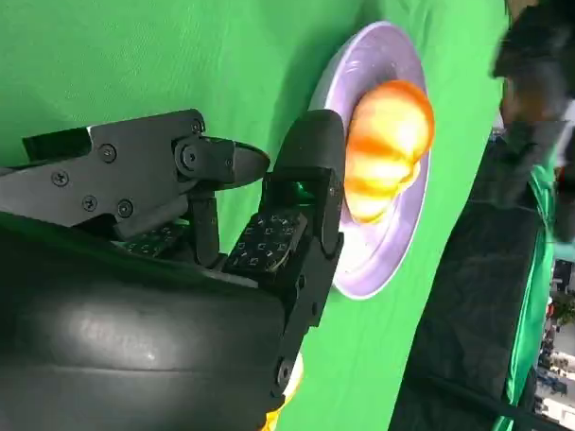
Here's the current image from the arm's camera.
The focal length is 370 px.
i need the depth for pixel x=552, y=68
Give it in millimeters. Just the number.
202
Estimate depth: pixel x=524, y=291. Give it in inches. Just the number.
40.4
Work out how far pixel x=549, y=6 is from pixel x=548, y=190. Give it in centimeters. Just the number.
105.4
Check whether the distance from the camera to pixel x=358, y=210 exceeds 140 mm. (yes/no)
yes
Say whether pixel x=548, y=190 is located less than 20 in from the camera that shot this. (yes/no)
no
